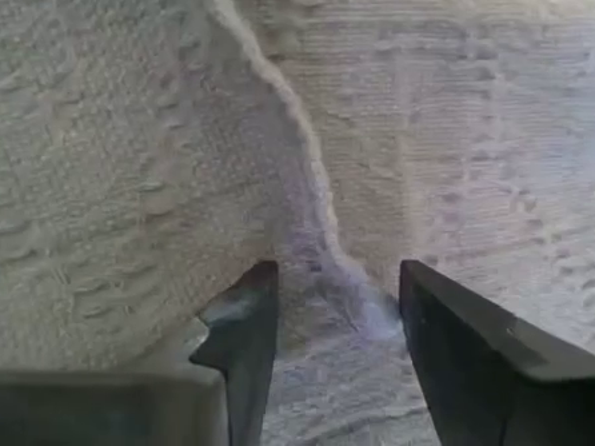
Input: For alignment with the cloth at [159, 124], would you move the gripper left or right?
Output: Left
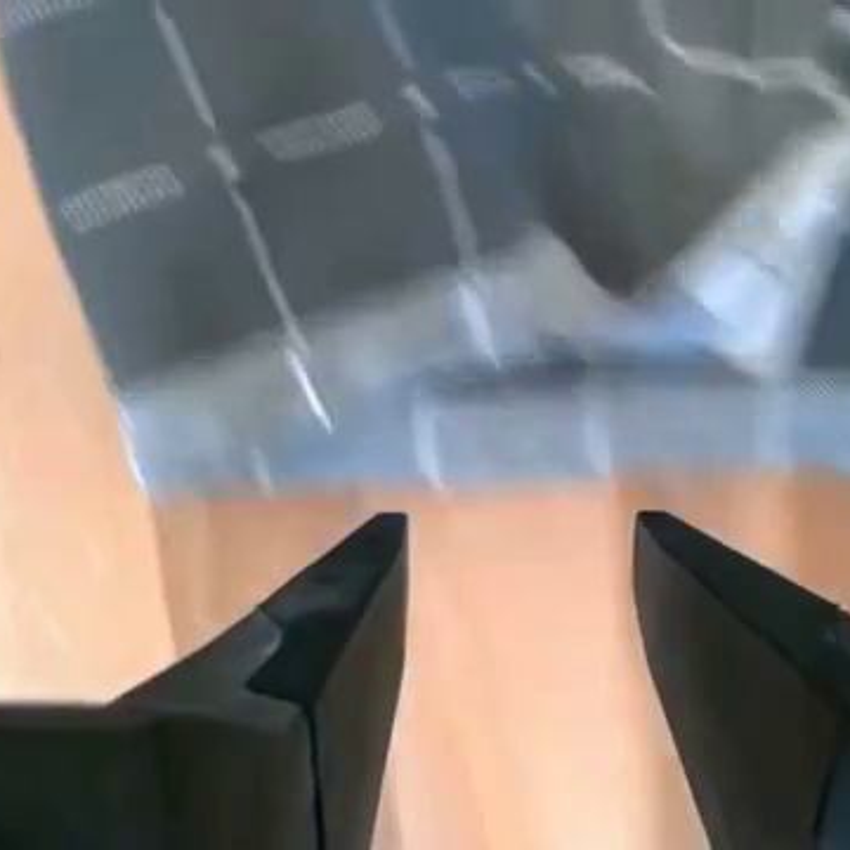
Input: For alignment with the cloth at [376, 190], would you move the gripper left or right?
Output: Left
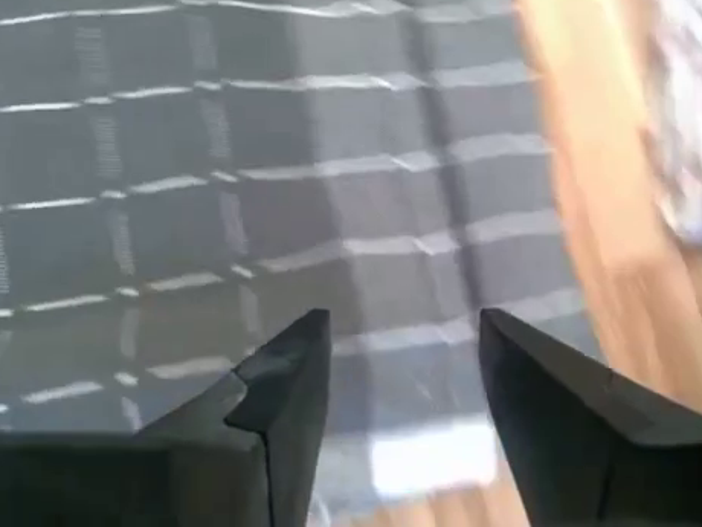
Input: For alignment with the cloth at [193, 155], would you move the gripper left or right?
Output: Left
